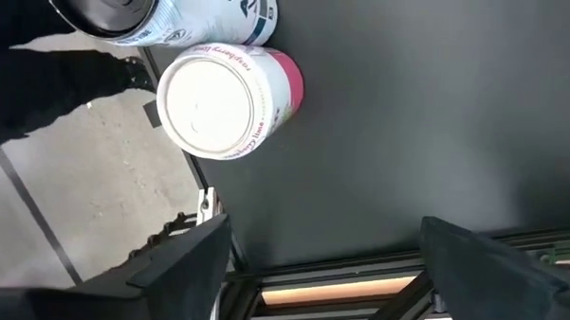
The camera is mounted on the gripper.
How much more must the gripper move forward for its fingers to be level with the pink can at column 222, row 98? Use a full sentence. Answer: The fingertips would come level with the pink can at column 222, row 98 after a forward move of 70 mm.
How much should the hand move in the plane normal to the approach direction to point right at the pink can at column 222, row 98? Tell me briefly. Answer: Move 50 mm left and 35 mm up.
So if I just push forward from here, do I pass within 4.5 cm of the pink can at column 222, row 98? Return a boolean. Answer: False
